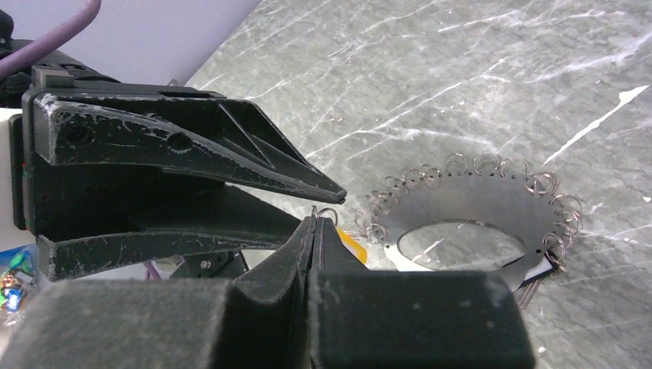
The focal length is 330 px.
(1) what is distance of point <118, 210> to the camera
Give it in inches.
Solution: 6.0
(2) Pick the farther one: point <430, 144> or point <144, 205>.
Solution: point <430, 144>
(3) the camera and point <548, 283> less than 7 inches apart? Answer yes or no.
Solution: no
(4) In terms of distance from the camera, by what margin does point <320, 16> exceed point <360, 73>, in inches?
Solution: 2.5
(5) Find the depth of point <250, 64>. Give it in inches.
Solution: 21.3
